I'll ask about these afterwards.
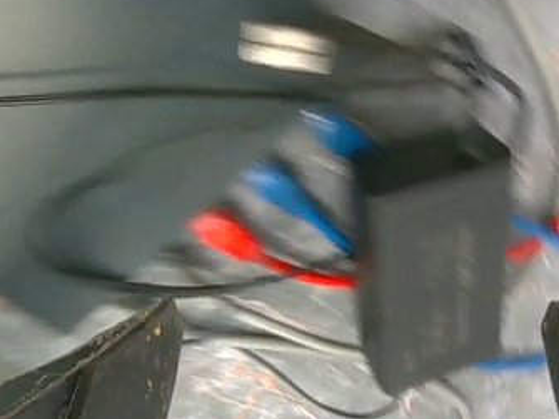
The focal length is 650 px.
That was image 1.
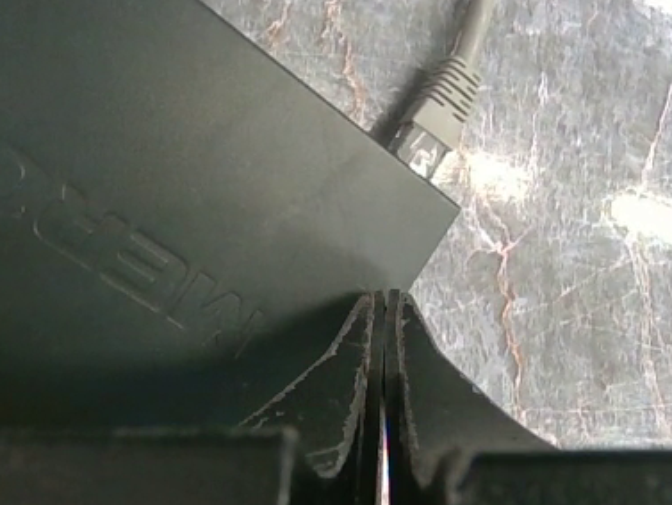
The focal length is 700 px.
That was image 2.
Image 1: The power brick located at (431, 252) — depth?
24.1cm
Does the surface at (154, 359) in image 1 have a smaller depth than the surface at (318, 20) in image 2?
yes
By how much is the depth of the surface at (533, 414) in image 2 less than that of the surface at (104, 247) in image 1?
5.1cm
